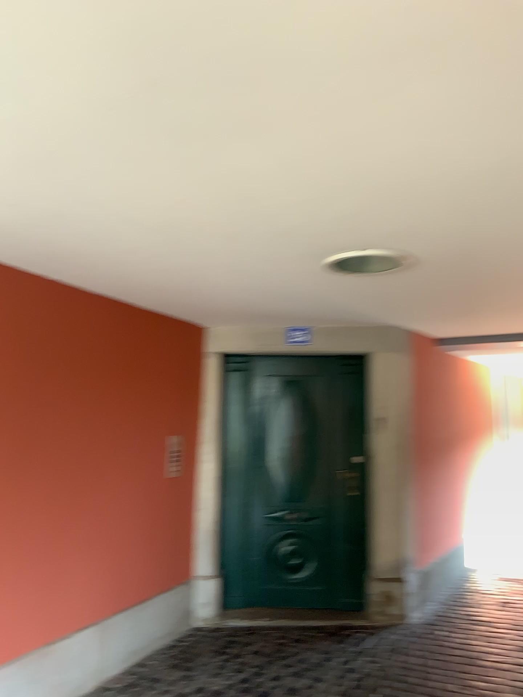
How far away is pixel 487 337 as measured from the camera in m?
4.77

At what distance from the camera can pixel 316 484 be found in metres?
4.33

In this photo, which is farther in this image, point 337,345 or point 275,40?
point 337,345

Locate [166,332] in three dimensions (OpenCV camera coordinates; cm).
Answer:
(-63, -9, 381)

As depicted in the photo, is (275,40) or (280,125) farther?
(280,125)

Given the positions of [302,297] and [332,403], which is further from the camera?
[332,403]

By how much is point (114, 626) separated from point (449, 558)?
9.11 feet

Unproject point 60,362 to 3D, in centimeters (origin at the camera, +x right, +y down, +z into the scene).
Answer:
(-103, 8, 296)

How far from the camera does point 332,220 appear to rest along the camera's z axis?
2064mm

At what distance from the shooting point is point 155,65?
117cm

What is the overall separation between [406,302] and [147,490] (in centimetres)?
194

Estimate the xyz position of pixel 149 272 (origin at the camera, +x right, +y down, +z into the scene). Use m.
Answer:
(-0.53, -0.35, 2.75)

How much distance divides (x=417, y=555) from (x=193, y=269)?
2.84 m

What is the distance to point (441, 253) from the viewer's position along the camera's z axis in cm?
244

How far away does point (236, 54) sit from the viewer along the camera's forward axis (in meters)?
1.14

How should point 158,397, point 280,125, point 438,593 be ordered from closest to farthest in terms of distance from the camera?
point 280,125, point 158,397, point 438,593

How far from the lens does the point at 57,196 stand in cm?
184

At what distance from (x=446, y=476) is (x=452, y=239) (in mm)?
3071

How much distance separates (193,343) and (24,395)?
153 cm

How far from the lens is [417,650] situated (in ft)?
11.5

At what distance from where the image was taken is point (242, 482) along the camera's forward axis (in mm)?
4340

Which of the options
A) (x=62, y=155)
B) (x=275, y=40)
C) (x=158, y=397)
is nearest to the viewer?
(x=275, y=40)

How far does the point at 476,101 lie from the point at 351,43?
37 centimetres
